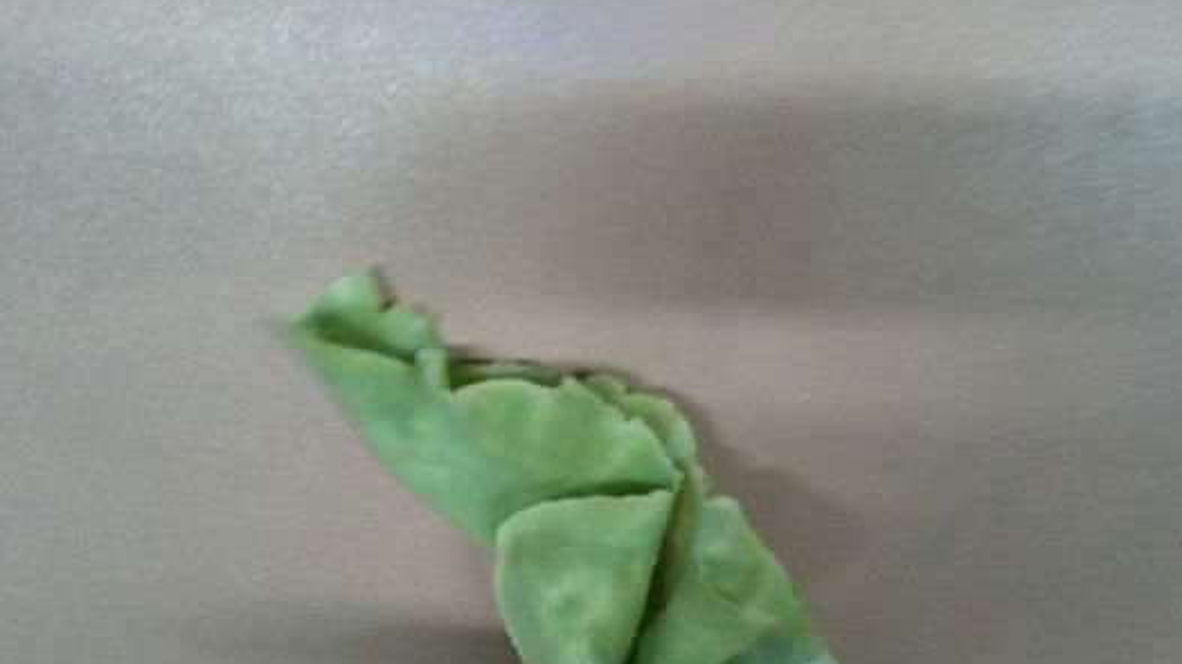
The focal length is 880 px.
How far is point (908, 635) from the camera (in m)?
0.161
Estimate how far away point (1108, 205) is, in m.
0.137
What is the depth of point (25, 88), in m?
0.129
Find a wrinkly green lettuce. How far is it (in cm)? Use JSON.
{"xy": [645, 599], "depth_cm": 13.8}
